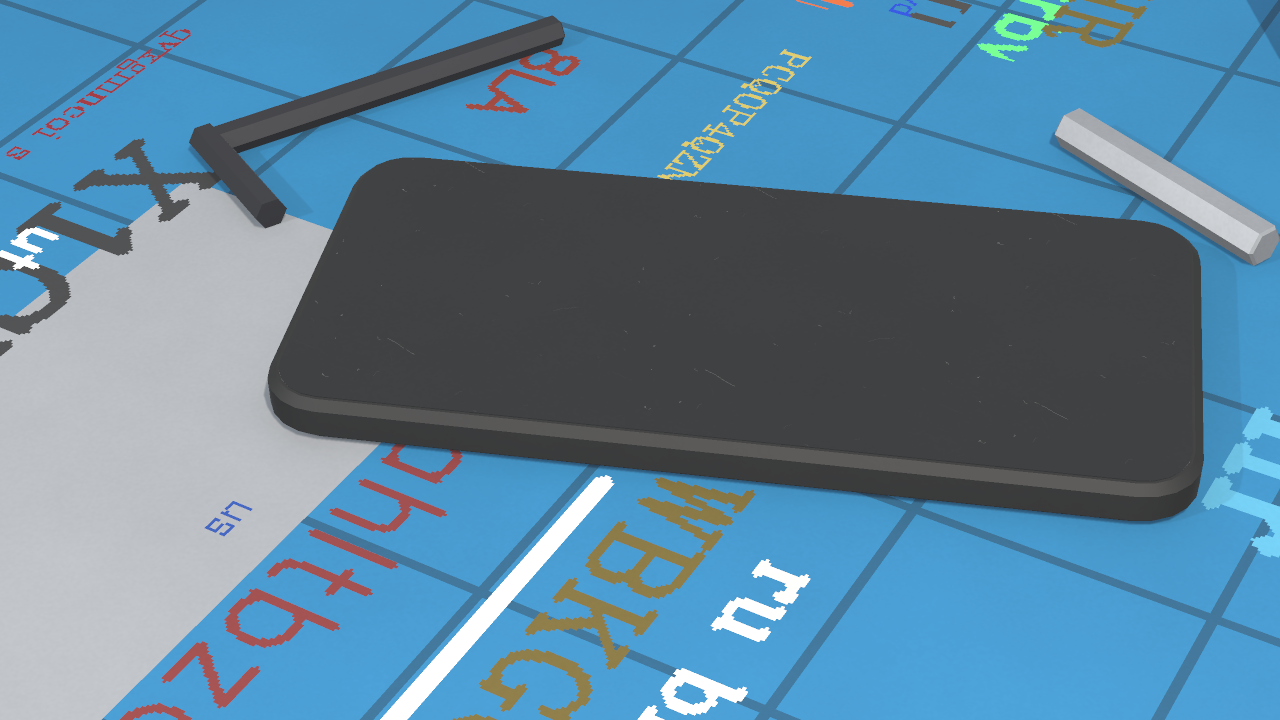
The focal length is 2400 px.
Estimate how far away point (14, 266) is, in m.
0.437
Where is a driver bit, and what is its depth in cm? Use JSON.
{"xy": [1168, 187], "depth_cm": 44.1}
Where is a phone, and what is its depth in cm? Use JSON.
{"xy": [757, 337], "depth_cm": 40.5}
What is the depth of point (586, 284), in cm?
41.7
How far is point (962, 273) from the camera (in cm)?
41.8
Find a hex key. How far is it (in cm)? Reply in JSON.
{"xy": [352, 102], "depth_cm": 47.2}
